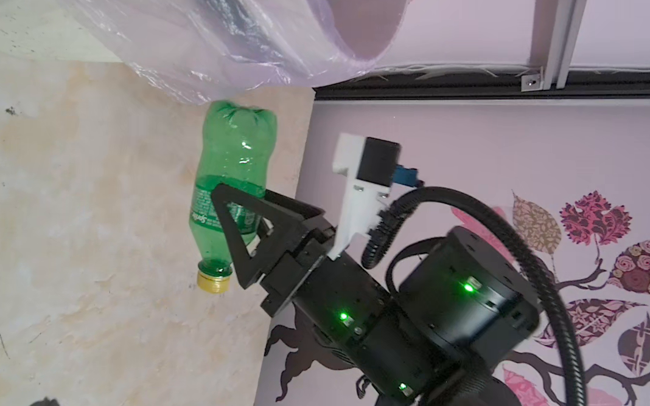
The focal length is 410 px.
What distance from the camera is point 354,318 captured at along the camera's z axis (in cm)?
31.0

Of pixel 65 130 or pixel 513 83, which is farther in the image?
pixel 513 83

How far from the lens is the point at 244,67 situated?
19.1 centimetres

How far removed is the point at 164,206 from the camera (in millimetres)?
492

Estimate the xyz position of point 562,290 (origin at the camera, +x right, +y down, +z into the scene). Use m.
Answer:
(0.361, 0.128, 0.725)

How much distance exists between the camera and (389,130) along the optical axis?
0.877 metres

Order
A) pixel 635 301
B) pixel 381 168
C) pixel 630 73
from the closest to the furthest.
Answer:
pixel 381 168, pixel 635 301, pixel 630 73

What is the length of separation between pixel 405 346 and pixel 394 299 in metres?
0.031

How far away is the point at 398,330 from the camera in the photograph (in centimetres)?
30.8

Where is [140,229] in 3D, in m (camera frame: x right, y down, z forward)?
(-0.223, 0.030, 0.461)

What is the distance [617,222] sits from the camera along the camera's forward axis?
72.3 centimetres

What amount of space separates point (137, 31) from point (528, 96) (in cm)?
77.6

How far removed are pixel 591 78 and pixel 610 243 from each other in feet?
0.843

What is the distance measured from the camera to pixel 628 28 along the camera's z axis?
65.6cm

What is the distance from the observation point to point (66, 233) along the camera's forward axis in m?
0.369

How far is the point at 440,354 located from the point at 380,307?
47 millimetres

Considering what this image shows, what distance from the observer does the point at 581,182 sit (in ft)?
2.461

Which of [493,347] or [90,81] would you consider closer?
[493,347]

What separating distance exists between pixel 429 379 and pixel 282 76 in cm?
21.9

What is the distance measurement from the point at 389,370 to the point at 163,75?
23.9cm

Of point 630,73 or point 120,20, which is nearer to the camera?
point 120,20

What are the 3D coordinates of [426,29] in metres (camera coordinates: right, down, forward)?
(0.167, -0.281, 0.739)

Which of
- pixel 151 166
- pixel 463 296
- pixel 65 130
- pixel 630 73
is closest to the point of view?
pixel 463 296
